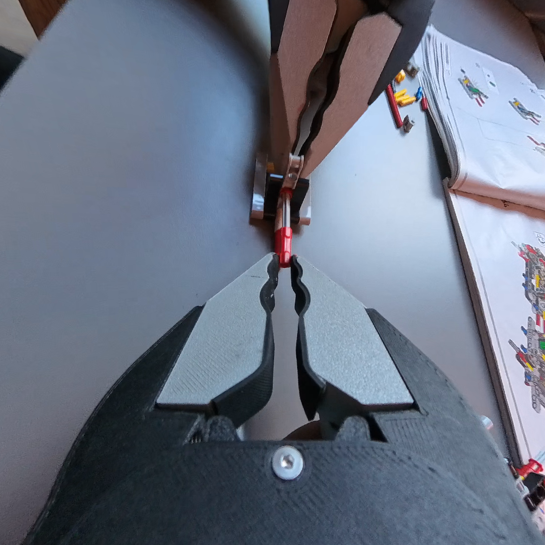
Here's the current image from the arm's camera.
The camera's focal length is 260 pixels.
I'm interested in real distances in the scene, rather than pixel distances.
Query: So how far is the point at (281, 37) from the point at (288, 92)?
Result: 2.5cm.
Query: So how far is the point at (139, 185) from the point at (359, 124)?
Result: 19.7cm.
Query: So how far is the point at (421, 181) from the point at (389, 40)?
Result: 12.3cm.
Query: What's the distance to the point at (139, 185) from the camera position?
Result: 16.9cm.
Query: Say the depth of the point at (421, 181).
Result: 23.7cm.
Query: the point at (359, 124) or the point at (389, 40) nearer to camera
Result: The point at (389, 40).
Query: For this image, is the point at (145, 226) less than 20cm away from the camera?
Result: Yep.
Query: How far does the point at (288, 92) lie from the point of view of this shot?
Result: 14.9cm.
